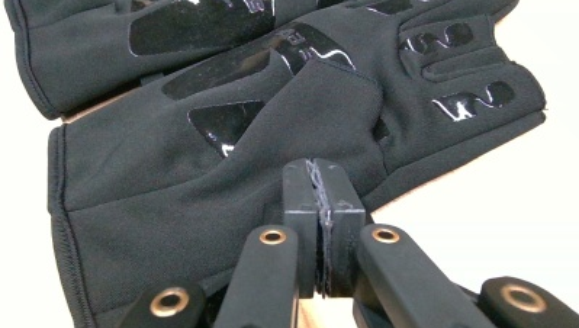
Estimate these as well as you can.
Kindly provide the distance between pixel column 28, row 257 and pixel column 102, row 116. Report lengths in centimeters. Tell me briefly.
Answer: approx 6.3 cm
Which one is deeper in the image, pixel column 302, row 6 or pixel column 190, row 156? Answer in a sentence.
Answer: It would be pixel column 302, row 6.
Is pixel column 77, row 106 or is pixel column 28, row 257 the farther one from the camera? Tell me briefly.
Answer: Farther: pixel column 77, row 106
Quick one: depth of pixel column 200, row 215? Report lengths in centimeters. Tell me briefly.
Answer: Around 11.1 cm.
